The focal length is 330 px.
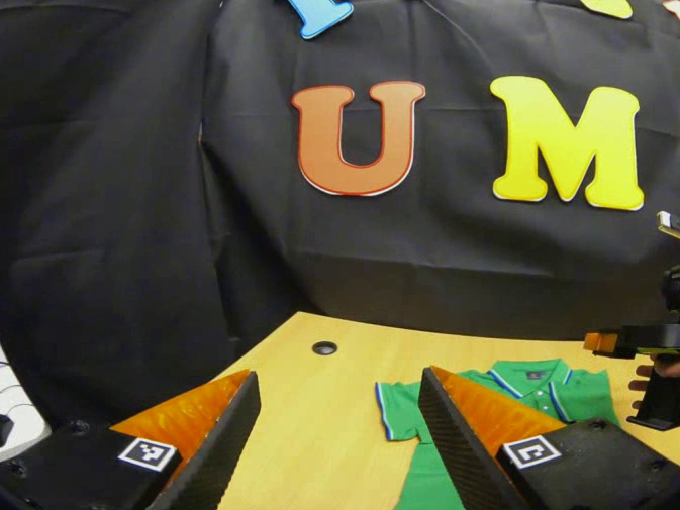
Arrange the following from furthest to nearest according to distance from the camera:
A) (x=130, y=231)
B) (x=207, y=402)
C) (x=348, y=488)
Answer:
(x=130, y=231) → (x=348, y=488) → (x=207, y=402)

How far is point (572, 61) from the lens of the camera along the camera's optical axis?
1.431ft

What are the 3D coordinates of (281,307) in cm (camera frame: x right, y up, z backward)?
(-15.8, -16.2, -85.3)

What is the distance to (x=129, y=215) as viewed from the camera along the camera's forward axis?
1.963 ft

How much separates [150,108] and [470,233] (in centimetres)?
78.3

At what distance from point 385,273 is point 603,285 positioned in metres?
0.504

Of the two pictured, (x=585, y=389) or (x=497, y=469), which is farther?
(x=585, y=389)

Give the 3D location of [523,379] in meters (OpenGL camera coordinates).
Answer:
(0.332, -0.260, -0.479)

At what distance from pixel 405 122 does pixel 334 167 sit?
19.6 cm

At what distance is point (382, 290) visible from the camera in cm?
72.5

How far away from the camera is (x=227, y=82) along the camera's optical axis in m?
0.684

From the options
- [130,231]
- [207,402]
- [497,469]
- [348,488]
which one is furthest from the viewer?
[130,231]

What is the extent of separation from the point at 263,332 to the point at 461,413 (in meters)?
0.855

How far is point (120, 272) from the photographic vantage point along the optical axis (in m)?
0.596

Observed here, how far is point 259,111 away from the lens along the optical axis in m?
0.709

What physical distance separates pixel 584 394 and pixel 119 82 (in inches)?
45.29

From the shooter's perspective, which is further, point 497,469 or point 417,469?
point 417,469

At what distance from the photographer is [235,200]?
0.779 metres

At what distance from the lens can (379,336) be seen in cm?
68.0

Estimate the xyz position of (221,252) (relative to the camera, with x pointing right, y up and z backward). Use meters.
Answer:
(-0.313, 0.004, -0.815)

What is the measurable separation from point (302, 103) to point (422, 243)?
0.474m

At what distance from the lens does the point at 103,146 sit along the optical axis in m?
0.513
